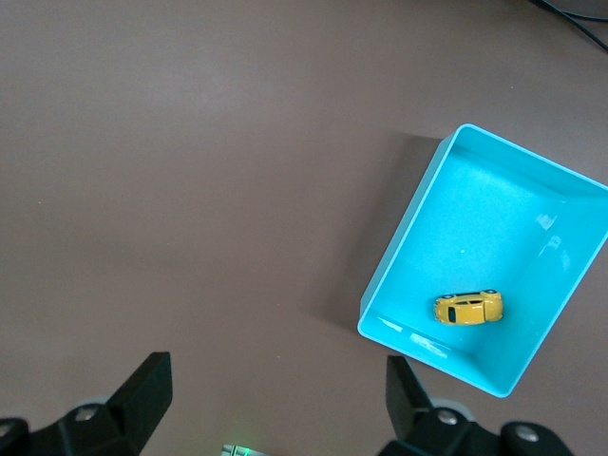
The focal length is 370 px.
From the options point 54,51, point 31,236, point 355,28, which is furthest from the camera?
point 31,236

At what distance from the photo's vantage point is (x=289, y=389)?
65.9 cm

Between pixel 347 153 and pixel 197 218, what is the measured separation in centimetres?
27.4

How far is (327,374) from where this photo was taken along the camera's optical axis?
0.650 metres

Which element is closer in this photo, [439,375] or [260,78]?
[260,78]

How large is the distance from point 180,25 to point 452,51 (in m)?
0.428

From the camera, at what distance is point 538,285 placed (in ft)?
1.813

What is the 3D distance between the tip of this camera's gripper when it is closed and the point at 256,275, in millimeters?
475

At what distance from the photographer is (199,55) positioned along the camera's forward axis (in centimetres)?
58.5

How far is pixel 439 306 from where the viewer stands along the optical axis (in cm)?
59.6

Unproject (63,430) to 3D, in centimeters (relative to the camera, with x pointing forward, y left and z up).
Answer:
(10.0, 6.7, -5.5)

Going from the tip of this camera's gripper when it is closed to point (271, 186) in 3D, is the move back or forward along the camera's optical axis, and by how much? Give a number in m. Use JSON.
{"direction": "forward", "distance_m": 0.444}

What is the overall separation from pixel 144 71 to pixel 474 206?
0.577 metres

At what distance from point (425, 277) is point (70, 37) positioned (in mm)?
704

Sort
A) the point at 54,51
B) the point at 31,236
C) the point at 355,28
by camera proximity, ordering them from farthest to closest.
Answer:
1. the point at 31,236
2. the point at 54,51
3. the point at 355,28

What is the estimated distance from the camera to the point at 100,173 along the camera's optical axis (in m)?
0.626

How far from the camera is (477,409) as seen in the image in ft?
2.090

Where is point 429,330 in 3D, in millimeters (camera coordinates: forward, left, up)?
(623, -210, -171)

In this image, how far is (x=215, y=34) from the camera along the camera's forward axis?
0.578 metres

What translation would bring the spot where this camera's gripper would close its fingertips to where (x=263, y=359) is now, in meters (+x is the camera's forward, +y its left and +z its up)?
(0.491, 0.065, -0.172)

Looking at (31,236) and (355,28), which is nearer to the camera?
(355,28)

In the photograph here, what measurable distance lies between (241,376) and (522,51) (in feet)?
2.307

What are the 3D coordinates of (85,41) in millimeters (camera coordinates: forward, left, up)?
(595, 362, 308)

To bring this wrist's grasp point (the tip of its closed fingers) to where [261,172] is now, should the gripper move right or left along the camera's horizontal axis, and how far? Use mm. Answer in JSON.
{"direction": "left", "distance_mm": 62}

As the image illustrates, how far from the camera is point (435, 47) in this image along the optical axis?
0.557 metres

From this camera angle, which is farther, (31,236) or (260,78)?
(31,236)

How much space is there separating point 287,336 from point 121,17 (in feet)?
1.950
